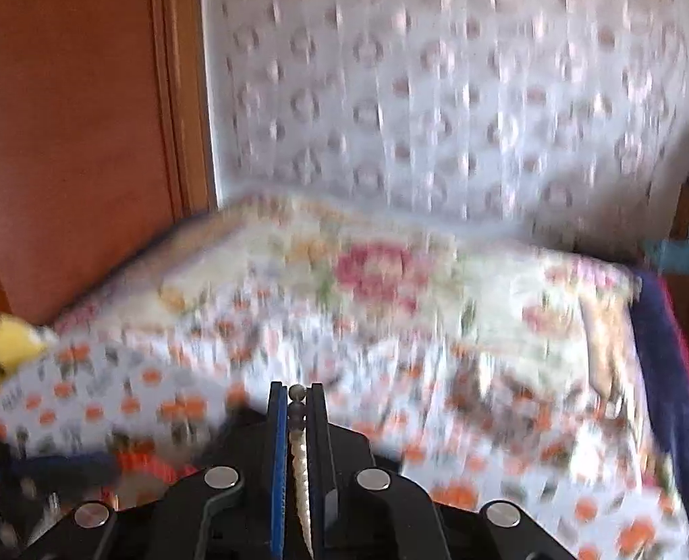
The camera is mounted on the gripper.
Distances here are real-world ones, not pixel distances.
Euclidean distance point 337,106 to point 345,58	24.5 centimeters
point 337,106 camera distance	190.0 centimeters
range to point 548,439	55.0 centimeters
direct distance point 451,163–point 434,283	103.2 centimeters
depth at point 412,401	70.4 centimeters
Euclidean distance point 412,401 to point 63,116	99.7 centimeters
